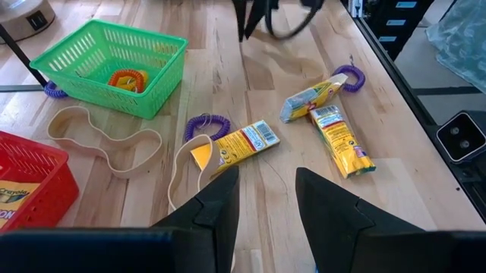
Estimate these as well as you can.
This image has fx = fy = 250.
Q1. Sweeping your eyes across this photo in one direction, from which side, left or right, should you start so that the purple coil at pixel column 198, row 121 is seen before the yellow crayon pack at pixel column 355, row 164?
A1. left

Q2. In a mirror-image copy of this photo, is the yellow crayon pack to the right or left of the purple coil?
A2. left

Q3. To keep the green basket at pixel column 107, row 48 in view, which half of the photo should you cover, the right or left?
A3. right

